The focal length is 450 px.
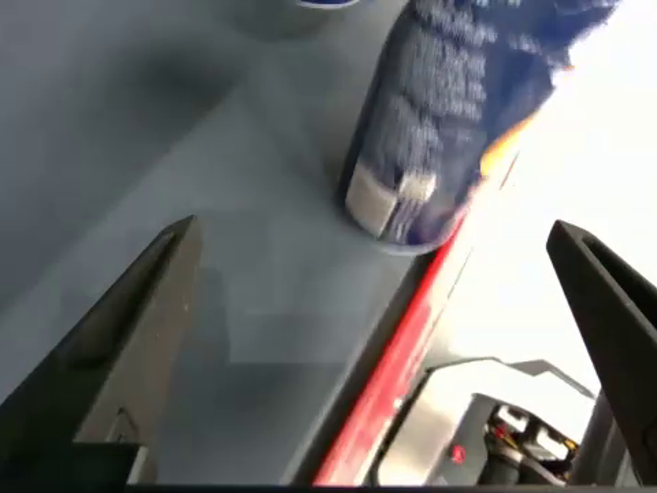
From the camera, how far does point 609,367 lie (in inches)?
3.67

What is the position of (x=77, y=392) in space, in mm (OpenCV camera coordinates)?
(-41, 24, 73)

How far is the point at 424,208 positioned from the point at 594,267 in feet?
0.293

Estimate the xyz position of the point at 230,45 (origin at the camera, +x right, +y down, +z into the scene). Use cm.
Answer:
(-5.8, -11.8, 26.8)

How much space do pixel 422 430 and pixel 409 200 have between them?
0.815 meters

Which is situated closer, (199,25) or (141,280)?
(141,280)

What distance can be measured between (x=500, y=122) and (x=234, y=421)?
5.85 inches

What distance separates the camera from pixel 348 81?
10.42 inches

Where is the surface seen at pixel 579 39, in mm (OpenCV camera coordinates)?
(66, -55, 116)

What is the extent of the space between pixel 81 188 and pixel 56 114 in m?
0.049

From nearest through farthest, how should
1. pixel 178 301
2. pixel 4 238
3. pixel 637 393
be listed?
pixel 637 393 < pixel 178 301 < pixel 4 238

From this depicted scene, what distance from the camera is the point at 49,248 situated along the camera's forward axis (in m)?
0.206

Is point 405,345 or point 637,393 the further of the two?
point 405,345

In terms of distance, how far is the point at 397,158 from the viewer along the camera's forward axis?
164 millimetres

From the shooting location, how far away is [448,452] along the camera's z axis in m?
0.860

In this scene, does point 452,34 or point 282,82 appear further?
point 282,82

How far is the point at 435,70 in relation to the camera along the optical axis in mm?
130

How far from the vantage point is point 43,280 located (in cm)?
19.9

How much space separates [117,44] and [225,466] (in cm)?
23.1

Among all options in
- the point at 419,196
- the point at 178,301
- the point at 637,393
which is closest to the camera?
the point at 637,393

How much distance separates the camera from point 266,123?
0.811 feet

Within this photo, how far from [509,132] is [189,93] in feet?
0.585

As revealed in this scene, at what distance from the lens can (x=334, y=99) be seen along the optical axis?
0.847 ft
